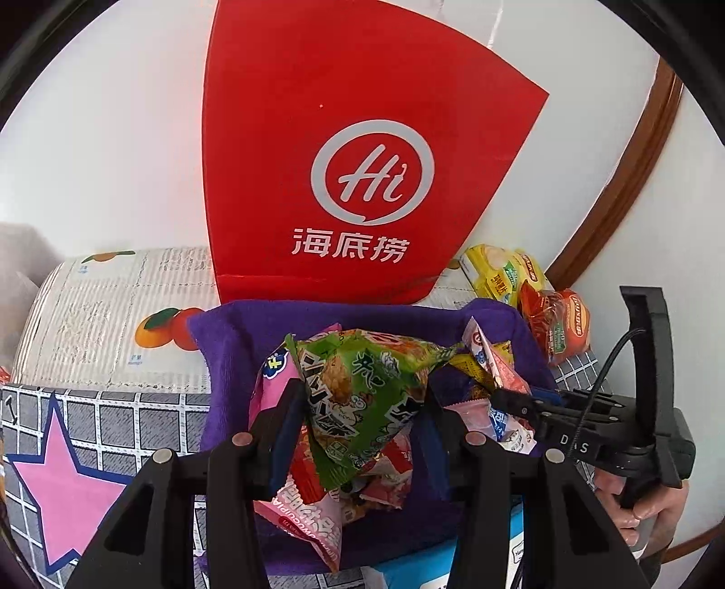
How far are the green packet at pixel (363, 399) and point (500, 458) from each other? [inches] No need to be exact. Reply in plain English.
~2 in

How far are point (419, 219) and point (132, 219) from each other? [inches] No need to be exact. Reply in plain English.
~12 in

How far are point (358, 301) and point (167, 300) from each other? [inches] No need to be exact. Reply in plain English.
~8 in

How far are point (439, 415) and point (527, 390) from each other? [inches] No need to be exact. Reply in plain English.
~7 in

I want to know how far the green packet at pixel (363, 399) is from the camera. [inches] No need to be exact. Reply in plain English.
That's 4 in.

